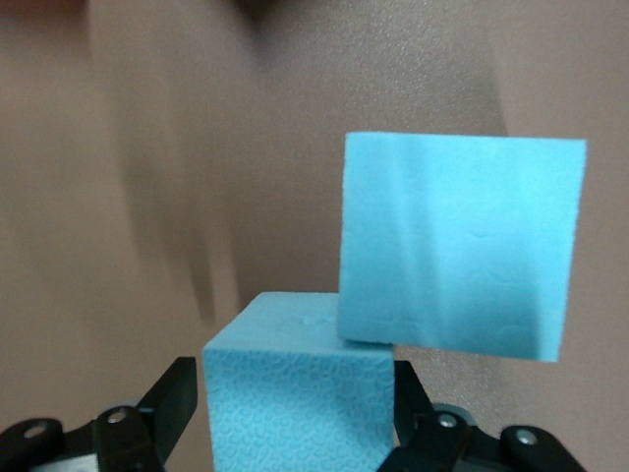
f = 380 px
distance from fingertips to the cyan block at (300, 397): 53 millimetres
